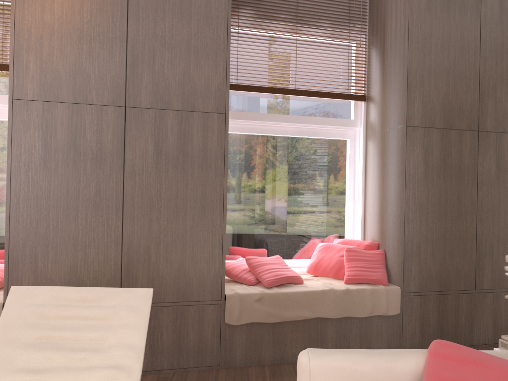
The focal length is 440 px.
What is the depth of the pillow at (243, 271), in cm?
359.0
